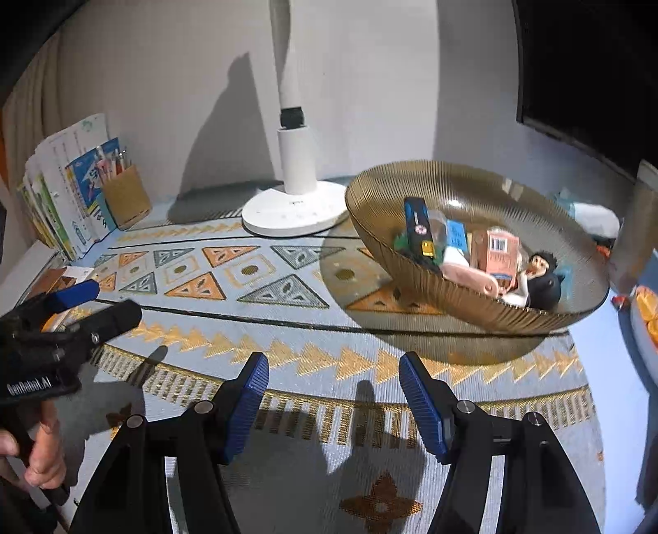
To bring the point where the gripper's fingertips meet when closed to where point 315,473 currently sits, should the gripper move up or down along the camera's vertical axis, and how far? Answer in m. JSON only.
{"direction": "down", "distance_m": 0.068}

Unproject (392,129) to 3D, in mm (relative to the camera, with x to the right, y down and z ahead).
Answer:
(95, -252, 328)

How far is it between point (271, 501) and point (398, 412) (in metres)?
0.10

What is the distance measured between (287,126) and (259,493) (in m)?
0.38

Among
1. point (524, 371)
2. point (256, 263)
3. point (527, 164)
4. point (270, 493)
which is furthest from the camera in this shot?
point (527, 164)

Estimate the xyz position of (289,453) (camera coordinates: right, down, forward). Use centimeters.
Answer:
(-2.5, 9.7, 12.7)

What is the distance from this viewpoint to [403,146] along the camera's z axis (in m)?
0.34

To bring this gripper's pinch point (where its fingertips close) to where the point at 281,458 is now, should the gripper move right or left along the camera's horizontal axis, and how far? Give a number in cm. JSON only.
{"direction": "left", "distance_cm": 3.1}

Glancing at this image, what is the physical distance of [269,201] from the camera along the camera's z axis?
34.4 centimetres

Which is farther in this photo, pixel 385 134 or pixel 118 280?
pixel 385 134

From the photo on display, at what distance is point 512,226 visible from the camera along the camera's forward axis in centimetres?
26.9

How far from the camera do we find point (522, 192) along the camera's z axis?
9.58 inches

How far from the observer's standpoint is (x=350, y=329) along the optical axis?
19.3 centimetres

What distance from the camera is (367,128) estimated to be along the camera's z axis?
335 millimetres

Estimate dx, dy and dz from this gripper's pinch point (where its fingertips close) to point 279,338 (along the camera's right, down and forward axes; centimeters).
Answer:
(-4.1, 0.0, 6.2)

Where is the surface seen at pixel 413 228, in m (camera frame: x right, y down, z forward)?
(0.074, -0.057, 0.217)

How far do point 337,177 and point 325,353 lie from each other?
12.75 inches

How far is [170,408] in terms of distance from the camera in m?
0.15

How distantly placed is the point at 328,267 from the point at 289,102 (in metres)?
0.23

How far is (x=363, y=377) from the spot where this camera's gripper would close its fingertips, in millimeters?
45

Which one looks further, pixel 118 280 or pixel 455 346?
pixel 118 280

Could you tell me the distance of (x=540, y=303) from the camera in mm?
152

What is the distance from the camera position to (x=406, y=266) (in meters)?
0.14

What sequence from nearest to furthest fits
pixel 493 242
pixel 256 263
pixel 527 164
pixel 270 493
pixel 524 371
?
pixel 270 493 → pixel 524 371 → pixel 493 242 → pixel 256 263 → pixel 527 164

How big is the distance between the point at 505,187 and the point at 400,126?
183 mm

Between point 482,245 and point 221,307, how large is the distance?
0.774 ft

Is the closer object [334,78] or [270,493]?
[270,493]
